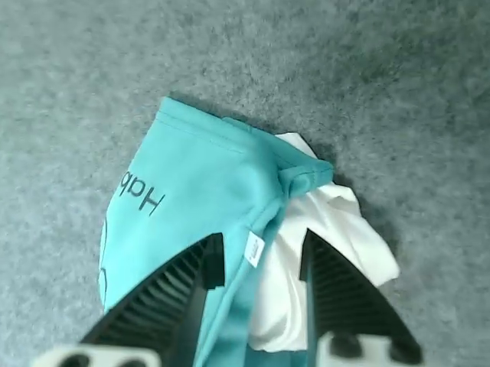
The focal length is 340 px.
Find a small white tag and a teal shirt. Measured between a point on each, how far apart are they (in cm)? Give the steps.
Small white tag: at (254, 248), depth ≈ 17.6 cm
Teal shirt: at (207, 175), depth ≈ 22.2 cm
Offset across the image ≈ 4.8 cm
Depth offset = 22.2 − 17.6 = 4.6 cm
Straight-line distance = √(offset across the image² + depth offset²) = √(4.8² + 4.6²) = 6.6 cm
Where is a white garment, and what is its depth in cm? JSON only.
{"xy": [327, 210], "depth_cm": 20.8}
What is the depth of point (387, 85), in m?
0.210
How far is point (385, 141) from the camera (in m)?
0.214
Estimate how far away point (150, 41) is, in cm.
25.5
